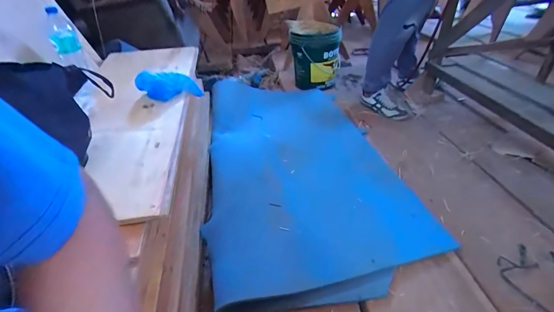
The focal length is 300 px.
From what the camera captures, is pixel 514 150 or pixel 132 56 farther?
pixel 132 56

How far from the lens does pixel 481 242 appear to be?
2.968 ft

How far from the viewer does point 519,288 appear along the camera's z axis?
30.88 inches

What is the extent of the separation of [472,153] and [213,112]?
3.899 ft

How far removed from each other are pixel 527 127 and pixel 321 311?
1.094m

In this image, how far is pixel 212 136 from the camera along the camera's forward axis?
1.360 m

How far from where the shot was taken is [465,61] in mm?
2387

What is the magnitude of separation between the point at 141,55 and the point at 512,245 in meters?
1.593

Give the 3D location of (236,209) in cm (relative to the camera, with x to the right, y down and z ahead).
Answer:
(-15.8, 20.9, 115.7)

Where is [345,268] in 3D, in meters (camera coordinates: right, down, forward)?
(0.240, 0.396, 1.047)

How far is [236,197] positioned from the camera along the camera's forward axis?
117.3 centimetres

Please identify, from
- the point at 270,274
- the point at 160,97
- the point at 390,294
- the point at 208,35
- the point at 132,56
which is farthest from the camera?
the point at 208,35

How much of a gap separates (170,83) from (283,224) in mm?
650

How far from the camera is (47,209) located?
7.46 inches

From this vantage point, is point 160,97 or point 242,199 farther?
point 242,199

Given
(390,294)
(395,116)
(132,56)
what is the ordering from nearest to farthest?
(390,294), (132,56), (395,116)

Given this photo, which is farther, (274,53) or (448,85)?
(274,53)

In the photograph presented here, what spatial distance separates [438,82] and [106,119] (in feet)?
5.626

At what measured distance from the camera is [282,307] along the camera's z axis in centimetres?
75.7

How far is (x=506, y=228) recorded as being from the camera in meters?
0.931

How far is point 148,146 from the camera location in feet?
2.614

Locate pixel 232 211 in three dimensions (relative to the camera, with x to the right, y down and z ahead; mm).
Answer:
(-171, 213, 1157)

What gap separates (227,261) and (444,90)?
60.45 inches
